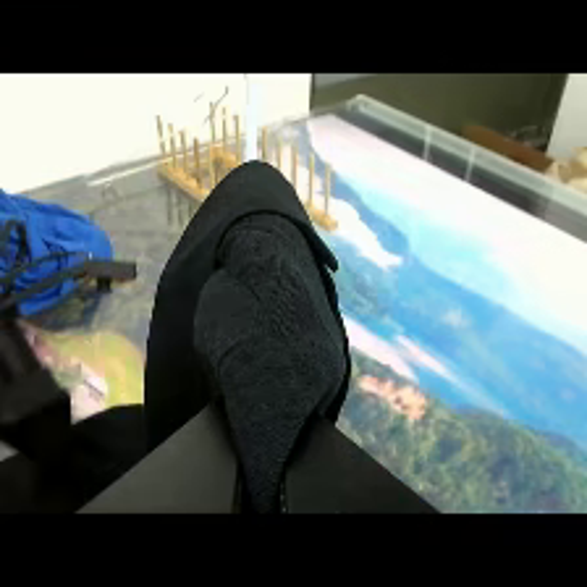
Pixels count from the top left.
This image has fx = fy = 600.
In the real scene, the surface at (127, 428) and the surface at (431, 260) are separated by 51.7 cm, point to point.
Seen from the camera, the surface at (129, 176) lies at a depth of 110.6 cm.
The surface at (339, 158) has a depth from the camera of 116.7 cm.
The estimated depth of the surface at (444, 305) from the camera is 79.2 cm.
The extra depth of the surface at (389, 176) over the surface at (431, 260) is 22.1 cm.
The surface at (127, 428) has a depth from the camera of 59.0 cm.
